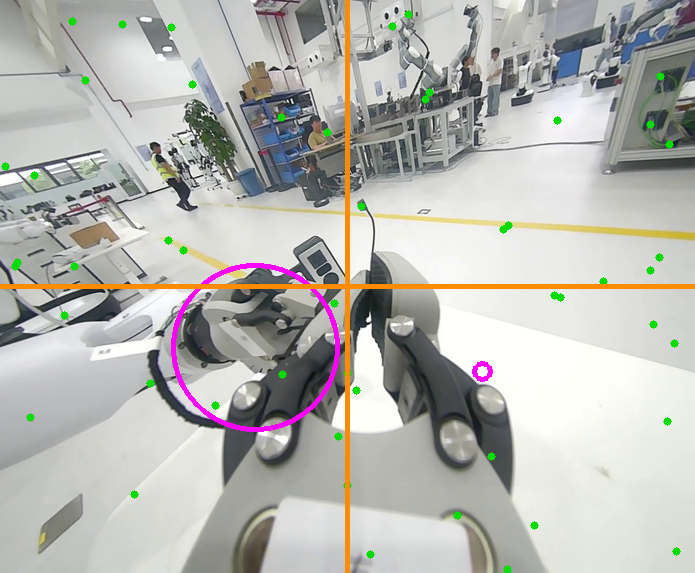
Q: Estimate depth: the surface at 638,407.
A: 1.0 feet
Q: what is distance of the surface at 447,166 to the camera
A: 11.7 feet
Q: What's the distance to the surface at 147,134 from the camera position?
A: 18.1 feet
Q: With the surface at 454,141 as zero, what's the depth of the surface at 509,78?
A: 5.6 feet
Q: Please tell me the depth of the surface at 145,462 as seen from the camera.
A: 3.8 feet
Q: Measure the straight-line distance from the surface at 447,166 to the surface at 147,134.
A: 21.9 feet
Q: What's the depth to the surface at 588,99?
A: 14.5 feet
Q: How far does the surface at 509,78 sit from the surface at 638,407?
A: 23.8 feet
